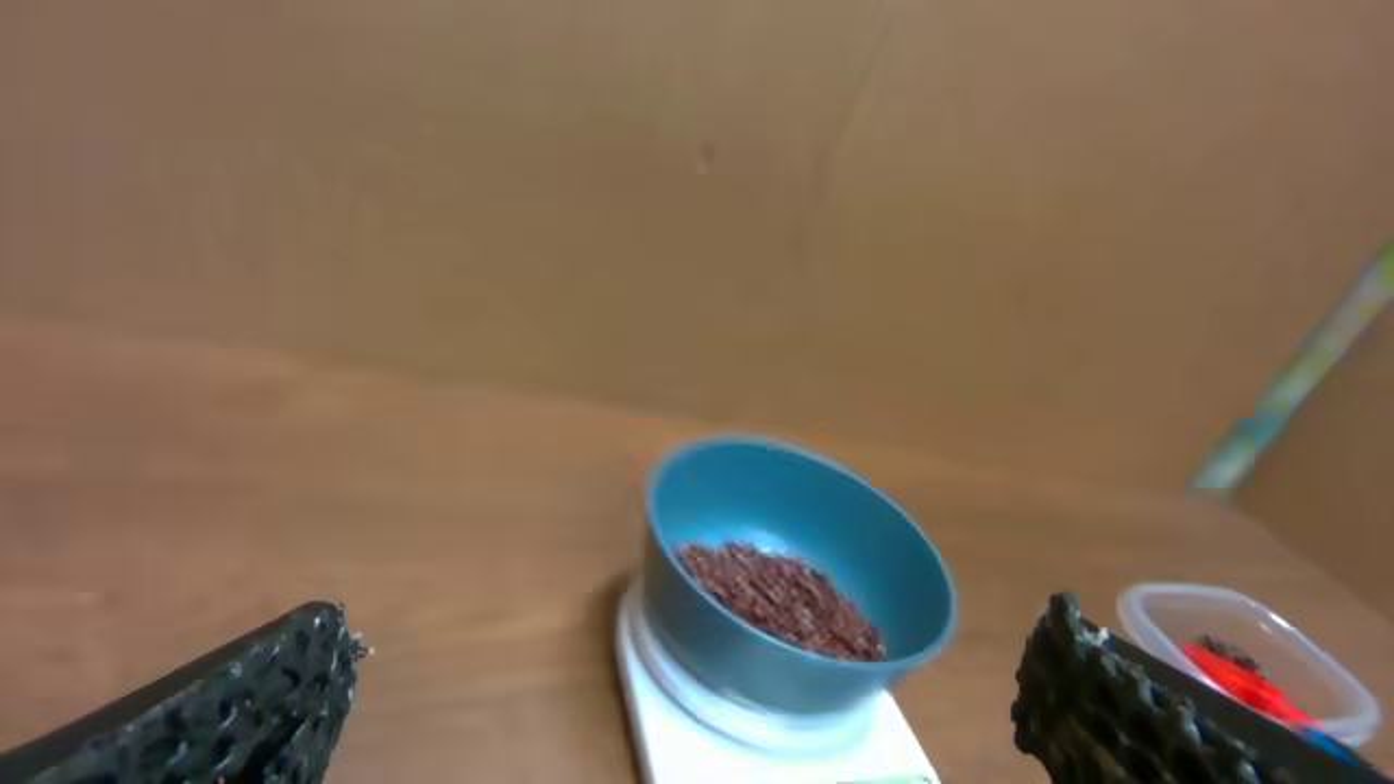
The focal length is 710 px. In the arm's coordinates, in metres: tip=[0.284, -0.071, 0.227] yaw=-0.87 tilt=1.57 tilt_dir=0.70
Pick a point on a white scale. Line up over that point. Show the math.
White scale: at (708, 741)
Spot straight below the gripper: below the picture
Offset right in the picture ≈ 0.076 m
Offset up in the picture ≈ 0.158 m
Picture right, in the arm's axes = (cos(yaw), sin(yaw)) = (cos(-0.87), sin(-0.87)) = (0.645, -0.764)
Picture up, in the arm's axes = (-sin(yaw), cos(yaw)) = (0.764, 0.645)
Move = offset right × picture right + offset up × picture up = 0.076 × (0.645, -0.764) + 0.158 × (0.764, 0.645) = (0.170, 0.044) m
Target = tip + move = (0.284, -0.071) + (0.170, 0.044) = (0.454, -0.027) m
Distance to move = √(0.170² + 0.044²) = 0.176 m
Lined up already (within 0.02 m)? 0.176 ≥ 0.02, so no
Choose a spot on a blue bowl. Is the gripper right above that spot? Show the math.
Blue bowl: at (752, 491)
Spot straight below the gripper: below the picture
Offset right in the picture ≈ 0.088 m
Offset up in the picture ≈ 0.303 m
Picture right, in the arm's axes = (cos(yaw), sin(yaw)) = (cos(-0.87), sin(-0.87)) = (0.645, -0.764)
Picture up, in the arm's axes = (-sin(yaw), cos(yaw)) = (0.764, 0.645)
Move = offset right × picture right + offset up × picture up = 0.088 × (0.645, -0.764) + 0.303 × (0.764, 0.645) = (0.288, 0.128) m
Target = tip + move = (0.284, -0.071) + (0.288, 0.128) = (0.572, 0.057) m
Distance to move = √(0.288² + 0.128²) = 0.315 m
Lined up (within 0.02 m)? 0.315 ≥ 0.02, so no
